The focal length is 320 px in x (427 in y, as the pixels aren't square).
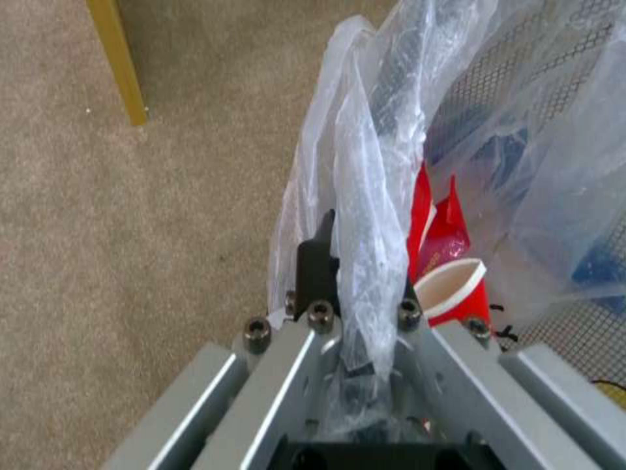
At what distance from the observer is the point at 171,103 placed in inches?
19.80

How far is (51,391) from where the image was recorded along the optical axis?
1.140 ft

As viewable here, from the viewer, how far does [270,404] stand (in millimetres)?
69

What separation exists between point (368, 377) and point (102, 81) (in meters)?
0.574

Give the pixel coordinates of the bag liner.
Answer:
(368, 262)

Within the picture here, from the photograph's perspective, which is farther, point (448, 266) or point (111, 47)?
point (111, 47)

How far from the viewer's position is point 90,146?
45.5cm

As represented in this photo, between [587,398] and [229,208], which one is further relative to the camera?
[229,208]

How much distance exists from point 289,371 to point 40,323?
0.435 meters

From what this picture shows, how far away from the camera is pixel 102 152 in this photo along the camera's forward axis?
1.493 feet

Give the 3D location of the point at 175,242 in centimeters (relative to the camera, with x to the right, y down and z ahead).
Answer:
(-18.7, 0.8, 42.8)

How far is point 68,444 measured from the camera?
13.15 inches

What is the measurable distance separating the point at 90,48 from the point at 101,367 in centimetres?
39.7

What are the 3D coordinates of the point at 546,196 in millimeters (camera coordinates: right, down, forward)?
(149, -18, 199)

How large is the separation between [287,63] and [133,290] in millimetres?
382

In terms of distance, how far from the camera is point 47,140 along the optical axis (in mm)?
447

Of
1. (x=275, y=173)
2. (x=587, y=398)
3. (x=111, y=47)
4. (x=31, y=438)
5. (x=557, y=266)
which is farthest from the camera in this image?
(x=275, y=173)

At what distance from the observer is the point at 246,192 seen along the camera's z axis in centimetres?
47.1
